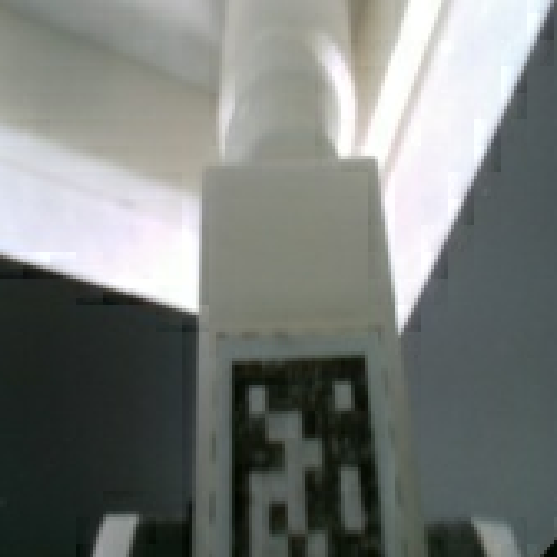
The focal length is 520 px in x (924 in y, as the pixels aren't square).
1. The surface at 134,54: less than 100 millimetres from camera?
no
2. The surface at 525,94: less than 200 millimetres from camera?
yes
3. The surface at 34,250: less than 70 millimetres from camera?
no
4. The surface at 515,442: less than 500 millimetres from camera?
yes
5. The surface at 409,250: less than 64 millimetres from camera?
no
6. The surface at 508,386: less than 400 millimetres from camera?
yes
